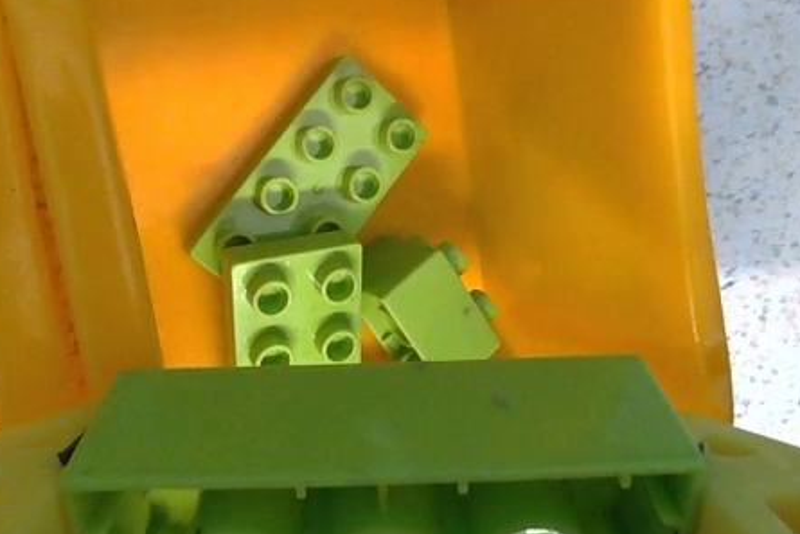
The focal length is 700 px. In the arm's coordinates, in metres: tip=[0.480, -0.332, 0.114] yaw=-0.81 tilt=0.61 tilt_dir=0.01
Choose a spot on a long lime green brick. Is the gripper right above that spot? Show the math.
Long lime green brick: pixel (376, 427)
Going straight down, the gripper lands at: (385, 444)
Error right in the image: about -0.009 m
Error up in the image: about 0.010 m
Image right, in the arm's axes = (cos(yaw), sin(yaw)) = (cos(-0.81), sin(-0.81)) = (0.689, -0.724)
Image up, in the arm's axes = (-sin(yaw), cos(yaw)) = (0.724, 0.689)
Move = error right * image right + error up * image up = -0.009 * (0.689, -0.724) + 0.010 * (0.724, 0.689) = (0.001, 0.013) m
New position = tip + move = (0.480, -0.332) + (0.001, 0.013) = (0.481, -0.319) m
Length of the move = sqrt(0.001^2 + 0.013^2) = 0.013 m
Lined up (within 0.02 m)? 0.013 < 0.02, so yes
